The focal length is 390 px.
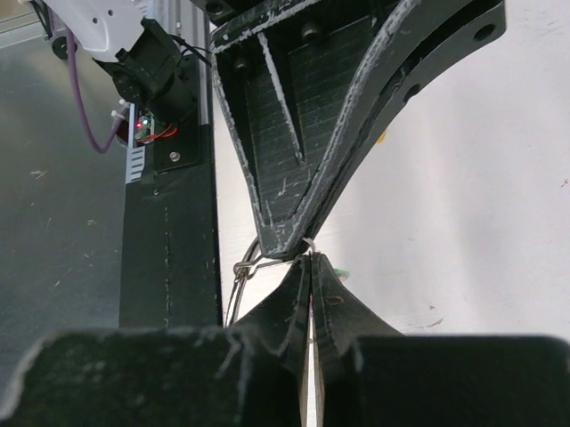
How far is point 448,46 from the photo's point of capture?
140mm

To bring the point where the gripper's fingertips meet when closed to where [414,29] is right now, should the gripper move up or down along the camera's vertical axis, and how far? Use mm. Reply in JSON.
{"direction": "up", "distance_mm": 80}

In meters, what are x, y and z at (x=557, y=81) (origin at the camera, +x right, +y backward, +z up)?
(0.337, -0.447, 0.164)

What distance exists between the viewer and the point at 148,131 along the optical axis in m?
0.578

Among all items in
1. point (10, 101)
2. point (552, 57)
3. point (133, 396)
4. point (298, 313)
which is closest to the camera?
point (133, 396)

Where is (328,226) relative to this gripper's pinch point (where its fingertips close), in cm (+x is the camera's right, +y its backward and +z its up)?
(4.2, -31.0, 0.4)

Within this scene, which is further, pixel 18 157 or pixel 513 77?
pixel 18 157

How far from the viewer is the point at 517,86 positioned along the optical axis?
0.459 metres

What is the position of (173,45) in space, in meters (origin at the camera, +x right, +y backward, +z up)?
(-0.139, -0.493, 0.210)

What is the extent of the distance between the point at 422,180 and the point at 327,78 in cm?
33.9

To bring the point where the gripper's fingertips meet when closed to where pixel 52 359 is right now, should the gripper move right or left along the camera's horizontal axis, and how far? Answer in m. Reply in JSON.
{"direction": "left", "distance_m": 0.030}

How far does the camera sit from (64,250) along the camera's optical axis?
549mm

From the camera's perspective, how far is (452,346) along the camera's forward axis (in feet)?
0.103

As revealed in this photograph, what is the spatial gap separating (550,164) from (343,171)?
0.391 metres

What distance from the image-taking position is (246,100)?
161 mm

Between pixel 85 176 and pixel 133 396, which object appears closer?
pixel 133 396

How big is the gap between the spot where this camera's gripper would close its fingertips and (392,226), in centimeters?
31.0

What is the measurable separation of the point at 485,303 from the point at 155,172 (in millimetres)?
450

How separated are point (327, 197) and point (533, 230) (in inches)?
13.92

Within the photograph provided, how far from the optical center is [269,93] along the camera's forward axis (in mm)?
155

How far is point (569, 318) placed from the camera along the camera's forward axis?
0.356 meters

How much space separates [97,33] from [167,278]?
0.290m

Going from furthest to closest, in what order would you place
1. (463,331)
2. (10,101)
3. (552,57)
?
(10,101)
(552,57)
(463,331)

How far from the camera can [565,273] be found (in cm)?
37.0

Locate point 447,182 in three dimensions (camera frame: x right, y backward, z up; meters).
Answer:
(0.192, -0.439, 0.036)

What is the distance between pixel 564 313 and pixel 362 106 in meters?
0.365

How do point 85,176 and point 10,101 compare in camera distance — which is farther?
point 10,101
